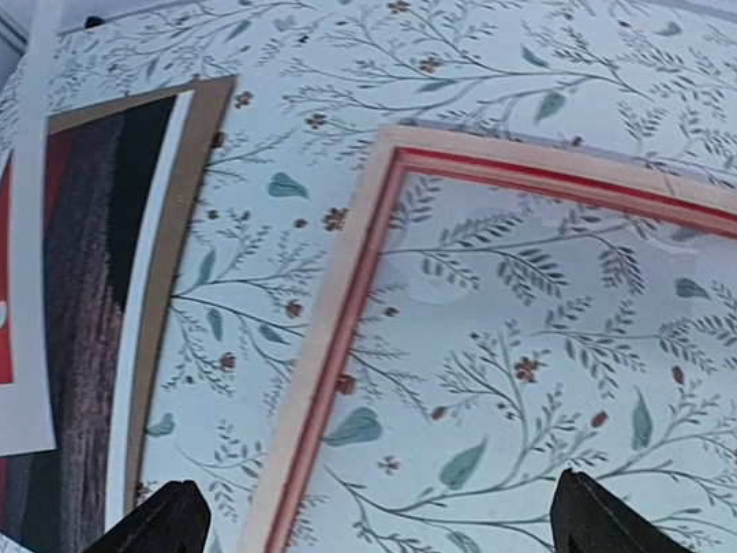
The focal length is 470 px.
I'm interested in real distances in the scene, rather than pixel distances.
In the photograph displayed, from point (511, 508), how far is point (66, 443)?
1.003 ft

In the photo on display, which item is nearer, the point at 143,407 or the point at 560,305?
the point at 560,305

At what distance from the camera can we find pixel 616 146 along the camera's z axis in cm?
25.2

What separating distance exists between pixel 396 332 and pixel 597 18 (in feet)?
0.91

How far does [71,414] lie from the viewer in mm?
288

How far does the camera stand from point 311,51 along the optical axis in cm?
33.9

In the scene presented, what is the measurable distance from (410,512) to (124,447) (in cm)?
19.0

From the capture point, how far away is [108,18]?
47.7cm

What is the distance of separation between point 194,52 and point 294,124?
0.16 metres

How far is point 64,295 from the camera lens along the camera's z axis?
325 millimetres

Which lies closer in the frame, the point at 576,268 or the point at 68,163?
the point at 576,268

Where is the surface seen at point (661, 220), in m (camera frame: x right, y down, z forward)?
(0.169, -0.032, 0.231)

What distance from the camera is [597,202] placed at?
243 mm

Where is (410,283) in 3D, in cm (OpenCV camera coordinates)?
(2.3, 0.4, 25.9)

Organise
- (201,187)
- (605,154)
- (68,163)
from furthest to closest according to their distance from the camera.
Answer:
(68,163) > (201,187) > (605,154)

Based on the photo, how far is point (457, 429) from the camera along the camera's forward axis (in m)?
0.23

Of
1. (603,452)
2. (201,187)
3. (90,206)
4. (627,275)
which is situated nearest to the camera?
(603,452)

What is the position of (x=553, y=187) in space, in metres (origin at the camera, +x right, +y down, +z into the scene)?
(0.105, -0.050, 0.248)

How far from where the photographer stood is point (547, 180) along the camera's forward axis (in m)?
0.25

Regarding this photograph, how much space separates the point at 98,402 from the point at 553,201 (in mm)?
327

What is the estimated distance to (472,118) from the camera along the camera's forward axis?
0.28m

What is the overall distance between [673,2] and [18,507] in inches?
26.61

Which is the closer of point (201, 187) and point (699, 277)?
point (699, 277)
